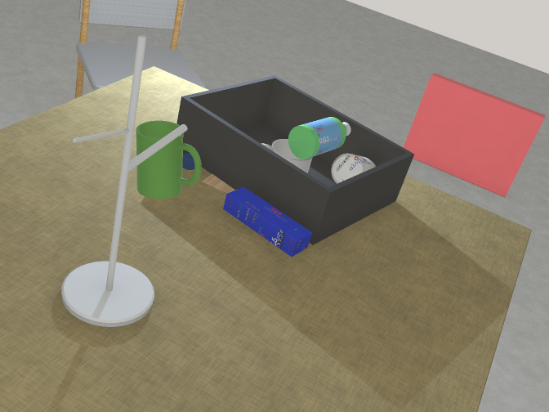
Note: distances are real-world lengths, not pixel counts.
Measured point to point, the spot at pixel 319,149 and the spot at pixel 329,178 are 15 cm apart.
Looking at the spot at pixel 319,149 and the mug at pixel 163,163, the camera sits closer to the mug at pixel 163,163.
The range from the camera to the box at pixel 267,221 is 123 cm.
